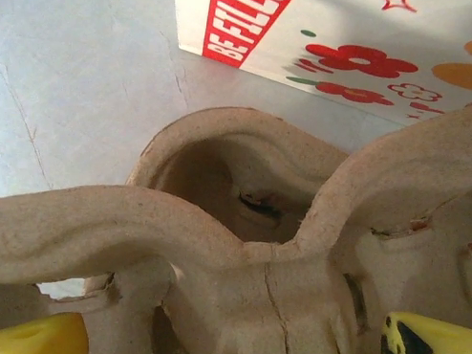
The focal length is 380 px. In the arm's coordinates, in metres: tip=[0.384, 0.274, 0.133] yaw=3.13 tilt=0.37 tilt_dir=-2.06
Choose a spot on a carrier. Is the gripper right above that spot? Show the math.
Carrier: pixel (252, 248)
Going straight down, the gripper lands at: (234, 333)
Error right in the image ≈ 0.004 m
Error up in the image ≈ 0.024 m
Image right, in the arm's axes = (cos(yaw), sin(yaw)) = (cos(3.13), sin(3.13)) = (-1.000, 0.012)
Image up, in the arm's axes = (-sin(yaw), cos(yaw)) = (-0.012, -1.000)
Move = error right · image right + error up · image up = 0.004 · (-1.000, 0.012) + 0.024 · (-0.012, -1.000) = (-0.004, -0.024) m
Target = tip + move = (0.384, 0.274) + (-0.004, -0.024) = (0.380, 0.250) m
Distance to move = √((-0.004)² + (-0.024)²) = 0.024 m
Lined up (within 0.02 m)? 0.024 ≥ 0.02, so no
